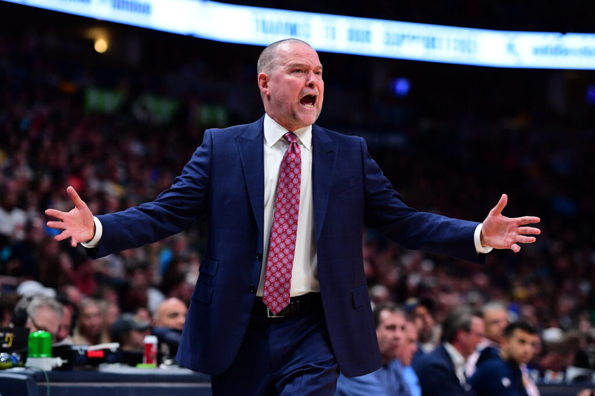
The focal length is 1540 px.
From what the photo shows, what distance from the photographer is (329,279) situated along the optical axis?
5.30 metres

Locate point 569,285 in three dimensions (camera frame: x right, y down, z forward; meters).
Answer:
(4.74, 1.53, 26.72)

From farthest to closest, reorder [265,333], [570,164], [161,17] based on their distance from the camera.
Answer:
1. [570,164]
2. [161,17]
3. [265,333]

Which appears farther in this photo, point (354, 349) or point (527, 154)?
point (527, 154)

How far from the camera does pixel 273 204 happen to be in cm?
549

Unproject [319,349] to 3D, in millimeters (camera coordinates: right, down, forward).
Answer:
(74, 516, 5234)

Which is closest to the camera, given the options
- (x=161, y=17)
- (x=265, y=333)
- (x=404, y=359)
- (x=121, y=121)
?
(x=265, y=333)

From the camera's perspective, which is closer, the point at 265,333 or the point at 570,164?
the point at 265,333

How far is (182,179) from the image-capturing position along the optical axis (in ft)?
18.1

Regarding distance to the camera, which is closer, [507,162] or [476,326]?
[476,326]

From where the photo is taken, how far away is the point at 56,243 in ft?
51.9

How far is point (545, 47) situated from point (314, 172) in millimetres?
22056

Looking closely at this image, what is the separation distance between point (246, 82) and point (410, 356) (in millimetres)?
22663

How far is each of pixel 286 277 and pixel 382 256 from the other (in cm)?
1941

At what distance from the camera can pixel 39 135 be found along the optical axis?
20.7m

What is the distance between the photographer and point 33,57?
2502 centimetres

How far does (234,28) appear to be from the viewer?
23.2 meters

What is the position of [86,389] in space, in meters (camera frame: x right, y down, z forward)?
(-1.03, 0.94, 7.52)

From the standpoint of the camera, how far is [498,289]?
83.9 ft

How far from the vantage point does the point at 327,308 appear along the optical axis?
527 cm

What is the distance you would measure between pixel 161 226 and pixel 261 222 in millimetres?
347

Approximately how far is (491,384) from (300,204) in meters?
4.65

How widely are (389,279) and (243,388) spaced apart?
17377 mm
